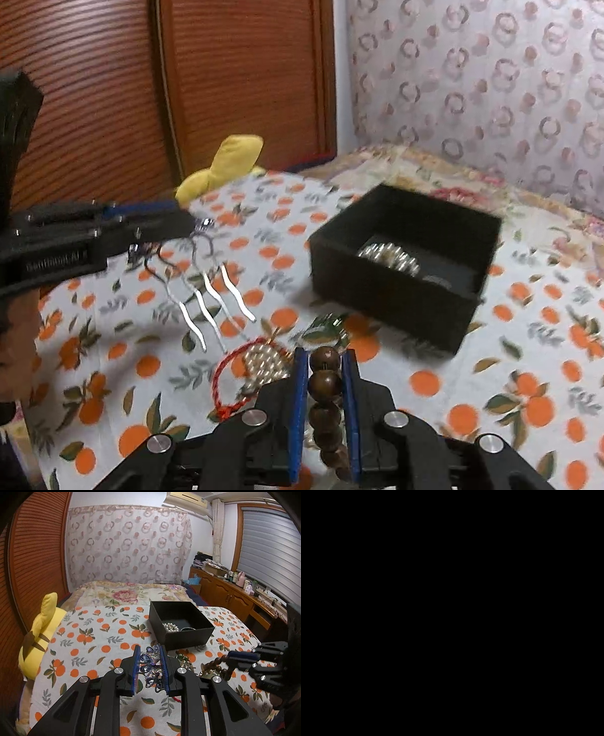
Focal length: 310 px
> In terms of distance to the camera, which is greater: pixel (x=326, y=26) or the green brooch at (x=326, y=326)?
Pixel (x=326, y=26) is the more distant one.
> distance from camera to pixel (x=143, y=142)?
It's about 779 millimetres away.
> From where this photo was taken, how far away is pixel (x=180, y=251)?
About 337 millimetres.
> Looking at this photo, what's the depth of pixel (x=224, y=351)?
The depth is 215 millimetres.
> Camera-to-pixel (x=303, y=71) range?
Roughly 1139 millimetres from the viewpoint.
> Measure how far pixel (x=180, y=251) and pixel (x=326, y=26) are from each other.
Estimated: 1311 millimetres.
